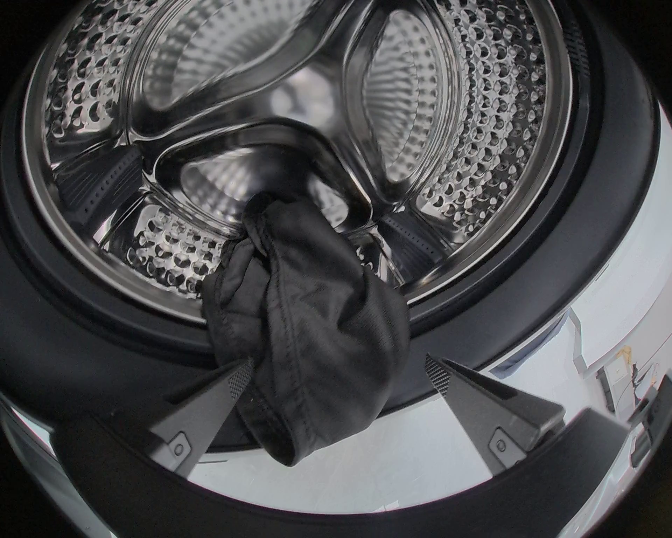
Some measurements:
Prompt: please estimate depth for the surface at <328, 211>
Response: 328 millimetres

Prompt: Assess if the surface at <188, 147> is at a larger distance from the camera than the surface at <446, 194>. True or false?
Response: false

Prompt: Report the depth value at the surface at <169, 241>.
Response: 175 millimetres

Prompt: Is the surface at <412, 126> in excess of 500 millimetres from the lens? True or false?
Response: false

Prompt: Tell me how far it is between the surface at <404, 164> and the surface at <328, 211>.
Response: 166 millimetres

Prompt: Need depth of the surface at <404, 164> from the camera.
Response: 294 millimetres

